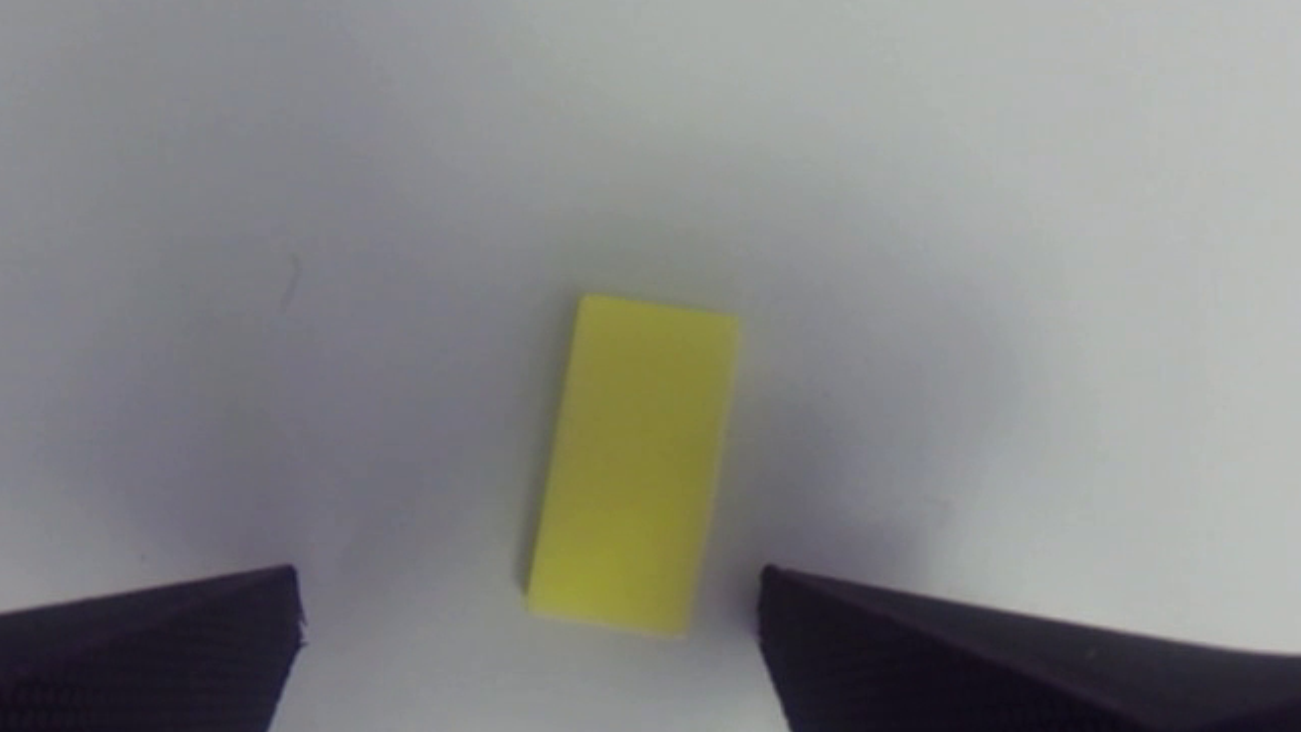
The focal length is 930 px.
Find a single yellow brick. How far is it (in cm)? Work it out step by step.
Location: (632, 456)
Endpoints: (603, 627), (661, 305)
Size in pixels = √((661 − 603)² + (627 − 305)²) = 327 px
True size ≈ 4.2 cm
Distance = focal length × true size ÷ size in pixels = 930 × 4.2 ÷ 327 = 11.9 cm
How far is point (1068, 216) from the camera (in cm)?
11.6
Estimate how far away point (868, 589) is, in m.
0.10
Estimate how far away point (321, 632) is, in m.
0.12
